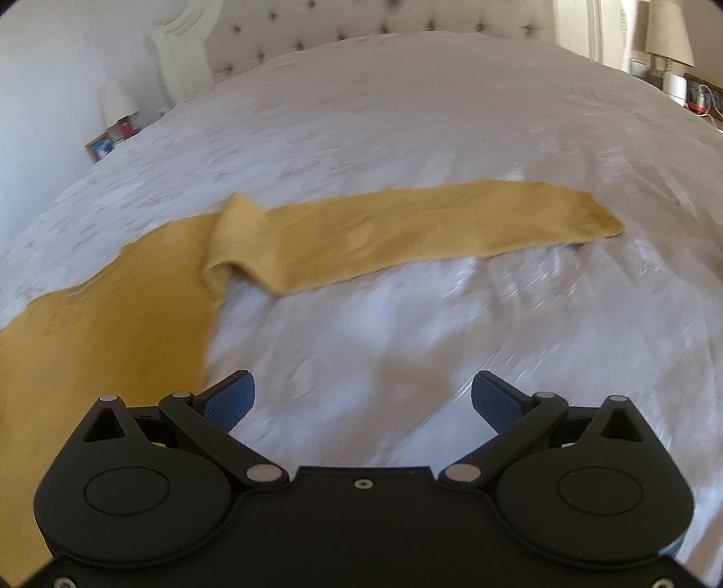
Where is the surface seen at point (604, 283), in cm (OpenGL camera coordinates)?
(15.0, 1.0, -17.3)

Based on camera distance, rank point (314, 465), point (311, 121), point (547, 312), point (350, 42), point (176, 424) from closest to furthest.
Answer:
point (176, 424) → point (314, 465) → point (547, 312) → point (311, 121) → point (350, 42)

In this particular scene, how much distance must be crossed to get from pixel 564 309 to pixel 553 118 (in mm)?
343

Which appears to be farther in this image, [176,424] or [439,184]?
[439,184]

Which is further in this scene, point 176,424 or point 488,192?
point 488,192

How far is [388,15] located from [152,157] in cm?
77.4

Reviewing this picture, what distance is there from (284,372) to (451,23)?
103.1 centimetres

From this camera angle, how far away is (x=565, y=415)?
0.250 feet

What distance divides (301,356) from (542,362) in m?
0.131

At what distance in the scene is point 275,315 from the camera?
0.708 feet

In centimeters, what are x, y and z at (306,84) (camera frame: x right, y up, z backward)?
(-14.4, 50.1, -65.7)

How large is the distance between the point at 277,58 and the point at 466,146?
83.7 centimetres

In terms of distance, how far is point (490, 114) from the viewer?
0.384 metres

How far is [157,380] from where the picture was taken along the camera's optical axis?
0.184 metres

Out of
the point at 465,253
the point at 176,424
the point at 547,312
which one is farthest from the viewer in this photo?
the point at 465,253

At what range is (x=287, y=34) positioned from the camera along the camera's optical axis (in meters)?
0.820

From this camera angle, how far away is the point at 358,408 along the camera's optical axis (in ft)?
0.519

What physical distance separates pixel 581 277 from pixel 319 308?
17.1 centimetres

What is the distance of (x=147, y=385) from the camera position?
0.594 feet

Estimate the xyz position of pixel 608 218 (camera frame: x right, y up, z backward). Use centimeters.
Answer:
(19.2, 6.4, -20.9)

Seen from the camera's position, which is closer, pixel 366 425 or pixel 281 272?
pixel 366 425

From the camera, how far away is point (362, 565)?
0.117 feet

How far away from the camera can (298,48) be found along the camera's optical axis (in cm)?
85.4
